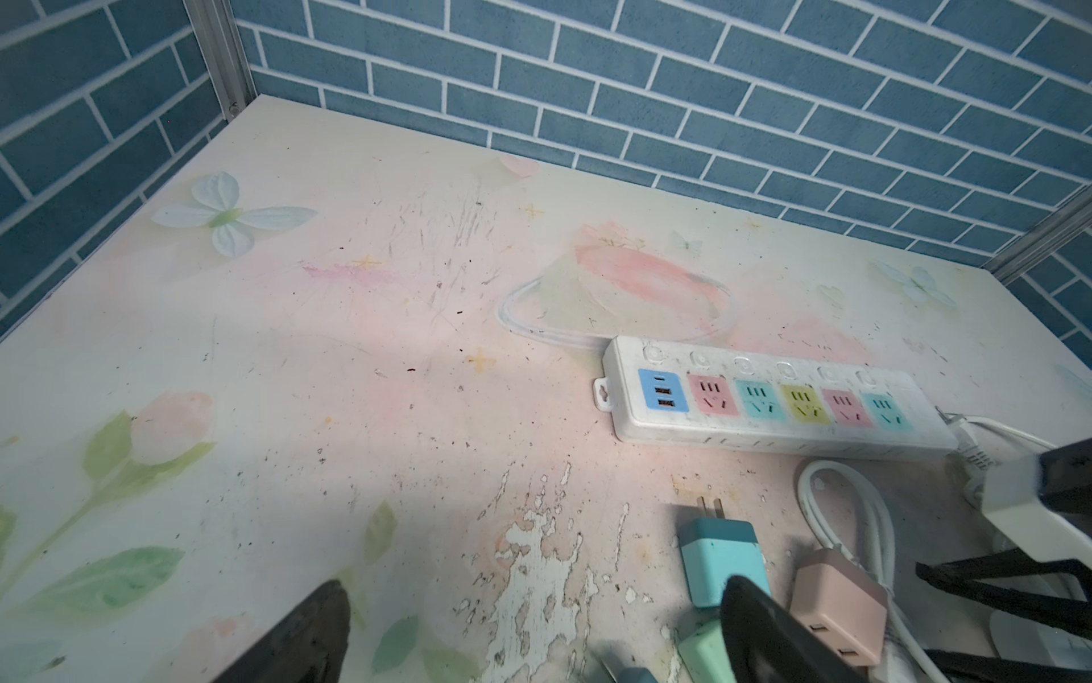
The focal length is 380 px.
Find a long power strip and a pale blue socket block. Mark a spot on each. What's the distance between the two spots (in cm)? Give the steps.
Long power strip: at (677, 392), depth: about 28.6 cm
Pale blue socket block: at (722, 553), depth: about 23.0 cm
Gap in the image plane: about 8.7 cm
Depth gap = 28.6 - 23.0 = 5.6 cm
Straight-line distance = sqrt(gap in the image plane^2 + depth gap^2) = sqrt(8.7^2 + 5.6^2) = 10.3 cm
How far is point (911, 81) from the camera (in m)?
0.472
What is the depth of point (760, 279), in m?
0.467
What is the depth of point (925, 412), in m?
0.337
